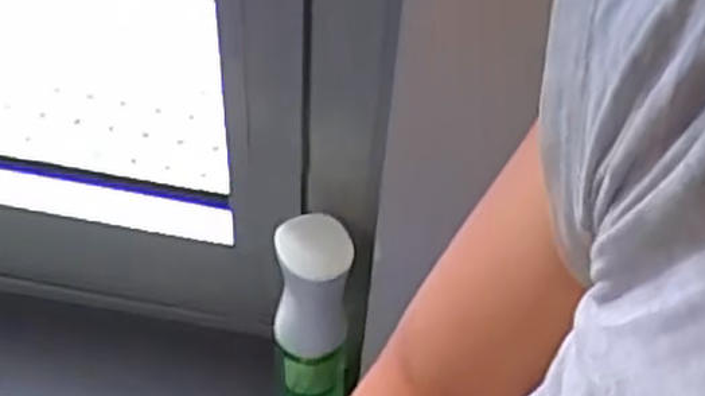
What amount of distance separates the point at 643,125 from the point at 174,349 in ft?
1.971

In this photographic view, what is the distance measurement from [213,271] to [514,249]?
445 mm

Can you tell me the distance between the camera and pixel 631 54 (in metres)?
0.237

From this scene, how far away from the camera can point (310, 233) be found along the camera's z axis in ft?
2.055

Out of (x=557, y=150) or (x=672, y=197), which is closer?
(x=672, y=197)

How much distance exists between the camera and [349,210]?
2.141 feet

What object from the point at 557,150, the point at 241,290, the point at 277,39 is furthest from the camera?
the point at 241,290

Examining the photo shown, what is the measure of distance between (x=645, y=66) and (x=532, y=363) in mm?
110

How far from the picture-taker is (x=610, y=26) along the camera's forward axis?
251 mm

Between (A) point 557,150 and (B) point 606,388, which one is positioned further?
(A) point 557,150

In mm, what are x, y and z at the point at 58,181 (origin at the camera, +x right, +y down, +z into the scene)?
(-217, -12, 723)

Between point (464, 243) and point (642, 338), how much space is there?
12.9cm

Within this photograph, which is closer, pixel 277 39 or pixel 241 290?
pixel 277 39

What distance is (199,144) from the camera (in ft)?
3.471

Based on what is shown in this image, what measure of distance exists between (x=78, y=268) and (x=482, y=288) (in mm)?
500

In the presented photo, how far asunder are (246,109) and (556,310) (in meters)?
0.388

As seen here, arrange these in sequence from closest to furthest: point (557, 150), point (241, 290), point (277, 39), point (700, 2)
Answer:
1. point (700, 2)
2. point (557, 150)
3. point (277, 39)
4. point (241, 290)

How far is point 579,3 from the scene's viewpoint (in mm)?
263

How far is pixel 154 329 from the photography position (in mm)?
785

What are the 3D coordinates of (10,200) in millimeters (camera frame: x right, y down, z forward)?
(-253, 2, 723)

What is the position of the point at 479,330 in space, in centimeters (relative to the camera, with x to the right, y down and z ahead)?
(4.3, 4.5, 32.8)

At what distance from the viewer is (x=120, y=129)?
1.090 meters

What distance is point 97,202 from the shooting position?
0.715 m
